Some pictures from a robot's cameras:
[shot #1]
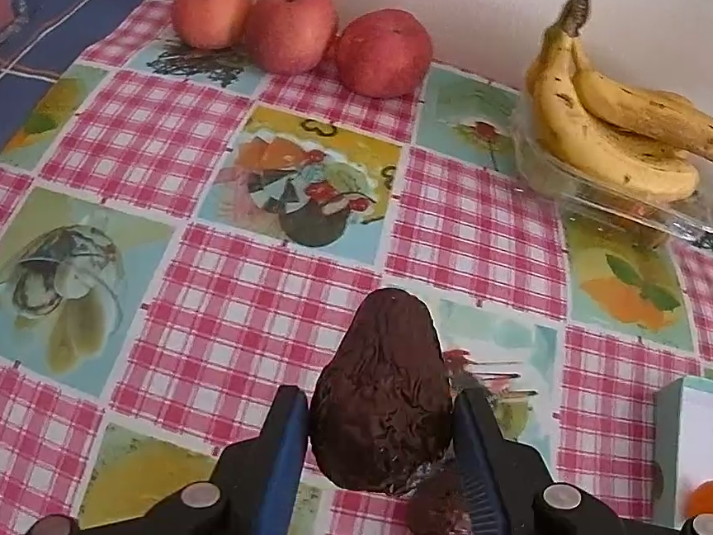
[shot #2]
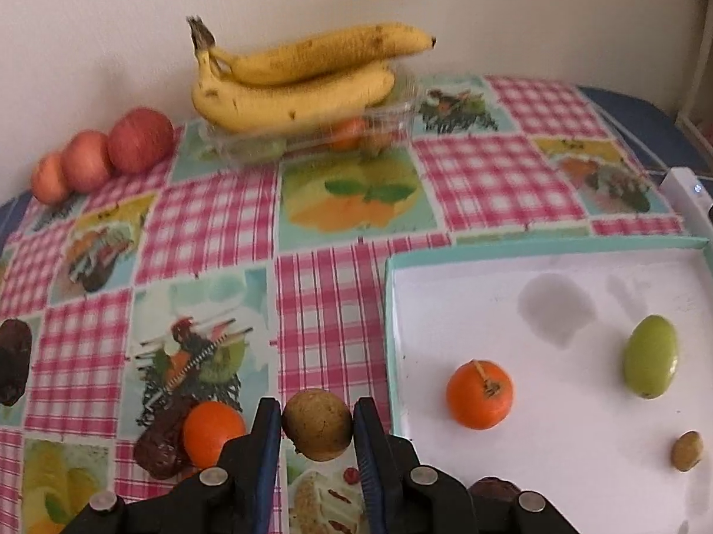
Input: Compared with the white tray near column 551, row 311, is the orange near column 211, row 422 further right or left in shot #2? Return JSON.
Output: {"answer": "left"}
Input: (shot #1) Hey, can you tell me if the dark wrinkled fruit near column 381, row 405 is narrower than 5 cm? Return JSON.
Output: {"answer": true}
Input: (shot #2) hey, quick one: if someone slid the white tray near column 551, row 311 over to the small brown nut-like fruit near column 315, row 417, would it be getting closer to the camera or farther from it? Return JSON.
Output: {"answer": "closer"}
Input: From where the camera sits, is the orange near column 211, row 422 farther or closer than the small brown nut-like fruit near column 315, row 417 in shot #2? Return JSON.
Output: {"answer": "farther"}
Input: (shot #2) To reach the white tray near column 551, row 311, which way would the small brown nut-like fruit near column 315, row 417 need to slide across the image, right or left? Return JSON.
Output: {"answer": "right"}
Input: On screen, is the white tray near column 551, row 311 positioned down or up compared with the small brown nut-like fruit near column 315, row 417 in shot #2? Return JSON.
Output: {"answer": "up"}
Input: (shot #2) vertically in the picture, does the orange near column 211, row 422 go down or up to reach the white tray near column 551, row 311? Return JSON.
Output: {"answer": "up"}
